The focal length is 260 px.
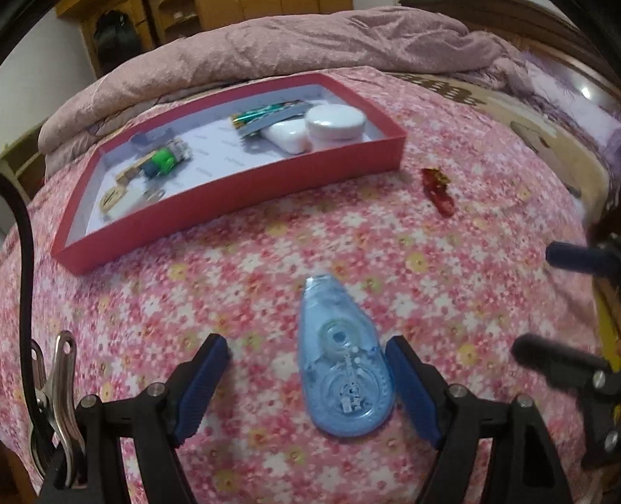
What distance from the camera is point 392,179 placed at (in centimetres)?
17.8

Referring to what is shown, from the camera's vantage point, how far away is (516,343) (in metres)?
0.081

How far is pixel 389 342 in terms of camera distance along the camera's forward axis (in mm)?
105

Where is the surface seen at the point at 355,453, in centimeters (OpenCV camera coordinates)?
(2.1, 9.0, 8.7)

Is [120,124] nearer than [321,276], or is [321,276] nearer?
[321,276]

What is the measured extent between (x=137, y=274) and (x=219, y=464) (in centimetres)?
12.5

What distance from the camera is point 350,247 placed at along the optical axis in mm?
145

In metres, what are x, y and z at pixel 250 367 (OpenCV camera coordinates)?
(-0.029, 0.055, 0.110)

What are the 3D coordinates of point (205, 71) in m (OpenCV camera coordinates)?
(-0.266, -0.480, 0.502)

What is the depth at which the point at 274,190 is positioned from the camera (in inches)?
6.30

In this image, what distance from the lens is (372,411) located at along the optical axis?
0.088 metres

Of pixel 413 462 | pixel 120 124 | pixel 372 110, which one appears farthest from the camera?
pixel 120 124

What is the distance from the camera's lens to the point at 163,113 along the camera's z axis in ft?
0.723

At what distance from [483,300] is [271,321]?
0.404 ft

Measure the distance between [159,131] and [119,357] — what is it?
0.242m

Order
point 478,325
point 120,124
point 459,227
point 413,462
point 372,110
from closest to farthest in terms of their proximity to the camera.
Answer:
point 413,462 → point 478,325 → point 459,227 → point 372,110 → point 120,124

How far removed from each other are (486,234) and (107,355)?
261 millimetres

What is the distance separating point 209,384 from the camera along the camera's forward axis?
0.084 metres

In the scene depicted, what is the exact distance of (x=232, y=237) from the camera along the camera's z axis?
0.153m

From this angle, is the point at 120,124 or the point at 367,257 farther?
the point at 120,124

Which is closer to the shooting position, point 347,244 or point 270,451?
point 270,451

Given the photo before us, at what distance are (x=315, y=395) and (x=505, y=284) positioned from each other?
0.136 m

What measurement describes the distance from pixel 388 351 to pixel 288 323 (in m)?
0.050
